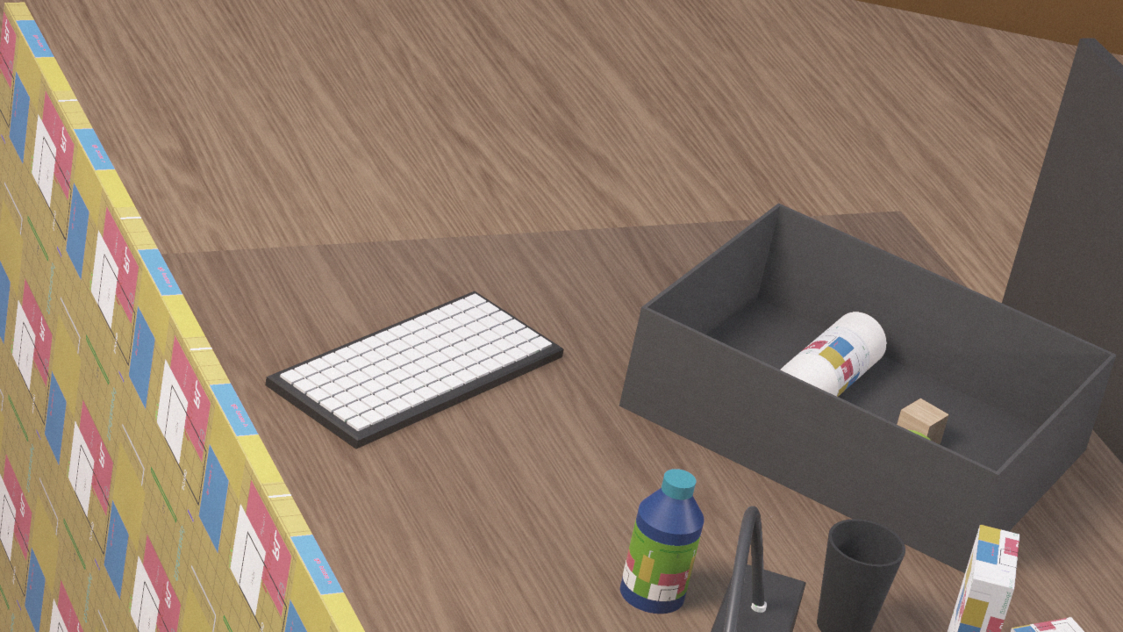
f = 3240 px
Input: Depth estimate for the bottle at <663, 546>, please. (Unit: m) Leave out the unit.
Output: 2.97
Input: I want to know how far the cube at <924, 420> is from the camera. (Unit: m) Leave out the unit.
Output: 3.30
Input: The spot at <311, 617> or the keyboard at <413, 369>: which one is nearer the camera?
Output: spot at <311, 617>
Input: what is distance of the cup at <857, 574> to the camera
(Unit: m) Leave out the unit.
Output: 2.97
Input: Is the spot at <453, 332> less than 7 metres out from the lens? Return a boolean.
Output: True
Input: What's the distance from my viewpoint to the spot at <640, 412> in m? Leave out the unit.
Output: 3.29
